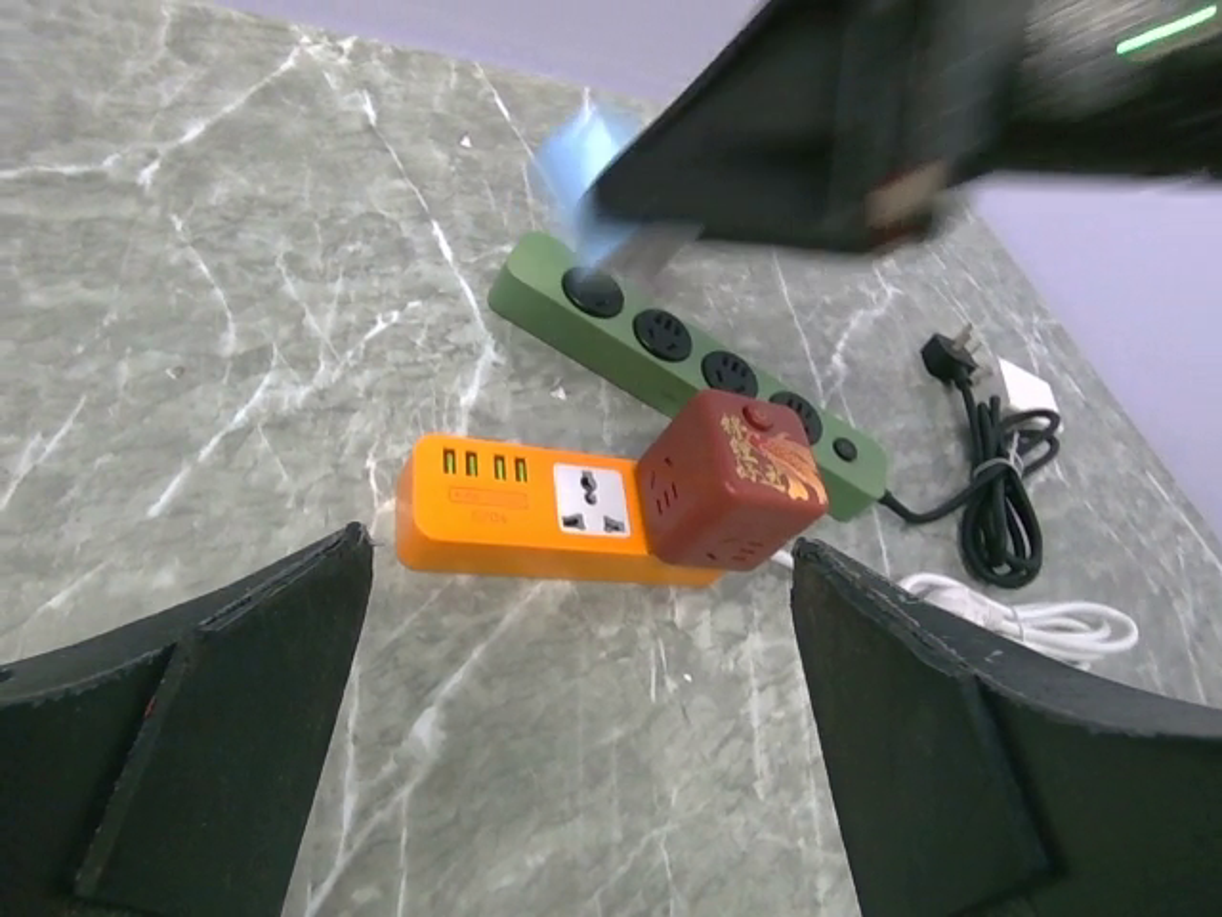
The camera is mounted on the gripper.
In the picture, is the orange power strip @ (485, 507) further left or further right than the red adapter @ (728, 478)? Left
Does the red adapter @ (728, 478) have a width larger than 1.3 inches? Yes
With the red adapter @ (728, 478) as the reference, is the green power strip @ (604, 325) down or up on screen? Up
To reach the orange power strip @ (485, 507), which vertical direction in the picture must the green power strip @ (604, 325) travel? Down
